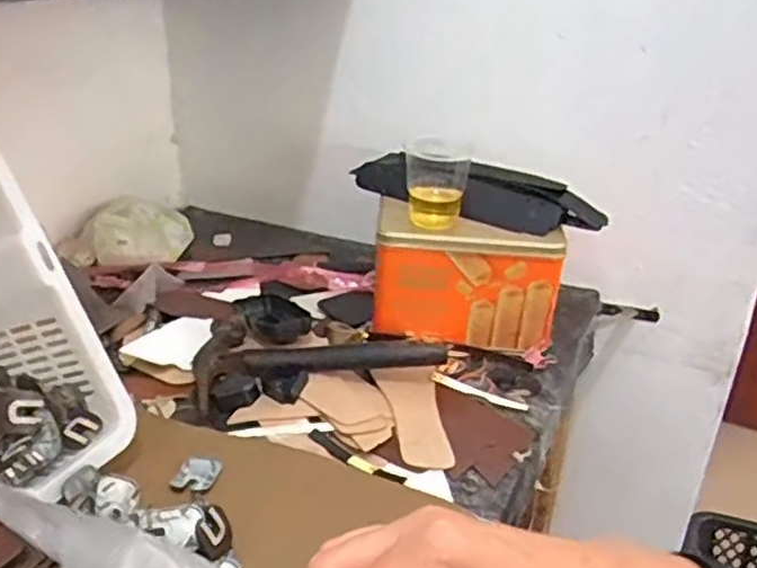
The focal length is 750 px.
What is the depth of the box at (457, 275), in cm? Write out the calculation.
Endpoints: (375, 265), (558, 296)
Real size ≈ 18.8 cm
Apparent size = √((558 - 375)² + (296 - 265)²) = 186 px
Depth = focal length · real size / apparent size = 750 · 18.8 / 186 = 75.8 cm
